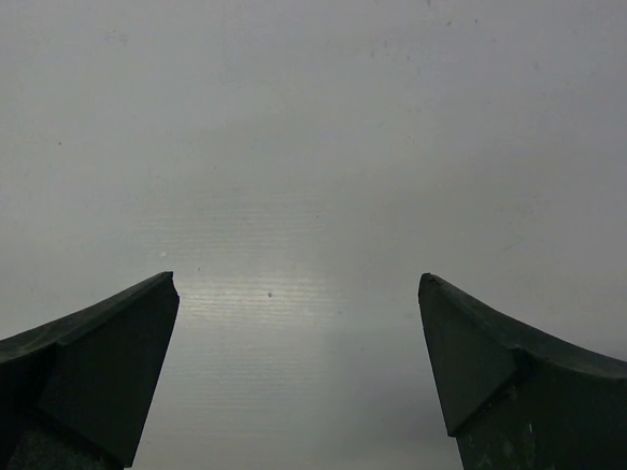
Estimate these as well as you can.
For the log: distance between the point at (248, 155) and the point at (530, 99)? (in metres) 0.213m
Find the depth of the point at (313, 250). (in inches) 12.1in
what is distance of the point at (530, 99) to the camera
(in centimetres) 30.0cm
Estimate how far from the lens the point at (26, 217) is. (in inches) 14.2in
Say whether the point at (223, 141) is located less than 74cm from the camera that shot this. yes
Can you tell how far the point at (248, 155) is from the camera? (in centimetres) 33.4cm
